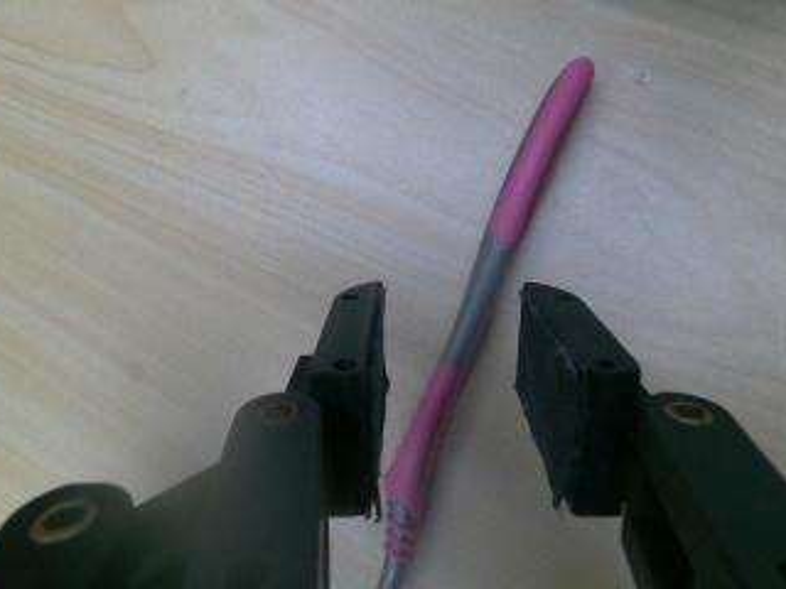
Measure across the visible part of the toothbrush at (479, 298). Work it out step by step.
Real span ≈ 13.4 cm
Endpoints: (385, 550), (570, 61)
Apparent span = √((570 - 385)² + (550 - 61)²) = 523 px
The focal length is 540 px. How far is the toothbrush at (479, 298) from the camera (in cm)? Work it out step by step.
Depth = focal length × real span / apparent span = 540 × 13.4 / 523 = 13.8 cm
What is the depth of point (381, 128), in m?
0.146
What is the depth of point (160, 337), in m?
0.159
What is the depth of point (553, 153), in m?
0.133
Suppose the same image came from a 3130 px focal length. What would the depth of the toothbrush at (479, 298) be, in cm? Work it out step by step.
Depth = focal length × real span / apparent span = 3130 × 13.4 / 523 = 80.2 cm
